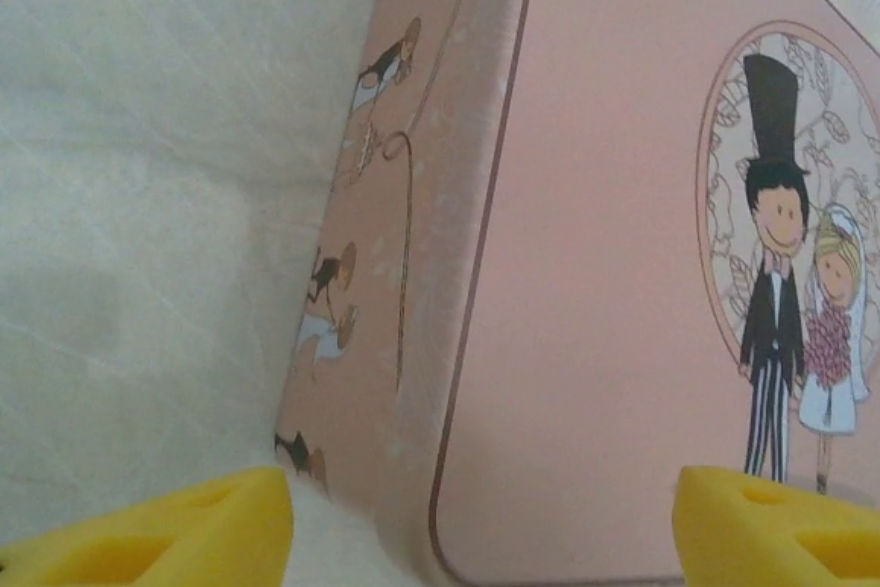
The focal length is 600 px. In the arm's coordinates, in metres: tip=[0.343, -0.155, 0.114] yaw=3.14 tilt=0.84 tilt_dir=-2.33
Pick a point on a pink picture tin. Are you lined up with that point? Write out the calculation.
Pink picture tin: pixel (640, 233)
Going straight down, the gripper lands at: (446, 486)
Gap right in the image ≈ 0.049 m
Gap up in the image ≈ 0.047 m
Image right, in the arm's axes = (cos(yaw), sin(yaw)) = (cos(3.14), sin(3.14)) = (-1.000, 0.002)
Image up, in the arm's axes = (-sin(yaw), cos(yaw)) = (-0.002, -1.000)
Move = gap right × image right + gap up × image up = 0.049 × (-1.000, 0.002) + 0.047 × (-0.002, -1.000) = (-0.049, -0.047) m
Goal = tip + move = (0.343, -0.155) + (-0.049, -0.047) = (0.294, -0.202) m
Length of the move = √((-0.049)² + (-0.047)²) = 0.068 m
Lined up (within 0.02 m)? 0.068 ≥ 0.02, so no
